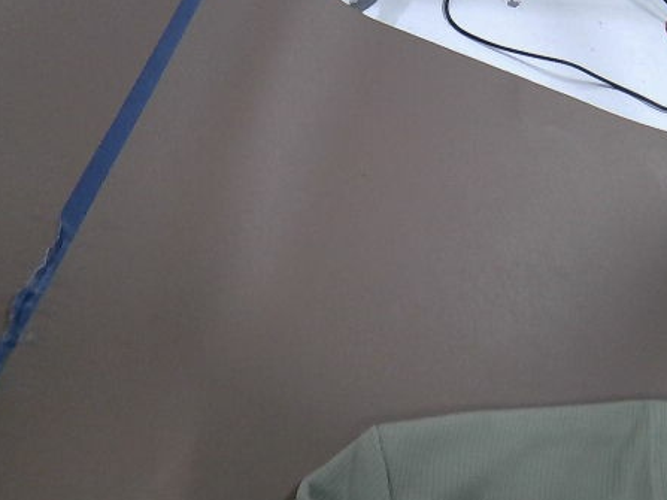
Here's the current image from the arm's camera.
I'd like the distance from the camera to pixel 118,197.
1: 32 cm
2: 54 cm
1: 32 cm
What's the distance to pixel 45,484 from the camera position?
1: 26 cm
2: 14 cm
1: 26 cm
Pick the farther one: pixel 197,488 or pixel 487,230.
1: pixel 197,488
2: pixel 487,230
2: pixel 487,230
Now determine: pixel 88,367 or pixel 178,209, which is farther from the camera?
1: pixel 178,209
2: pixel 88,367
1: pixel 178,209
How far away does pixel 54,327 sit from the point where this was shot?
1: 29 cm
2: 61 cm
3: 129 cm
1: 29 cm
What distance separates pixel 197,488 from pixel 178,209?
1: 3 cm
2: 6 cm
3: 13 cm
3: 13 cm
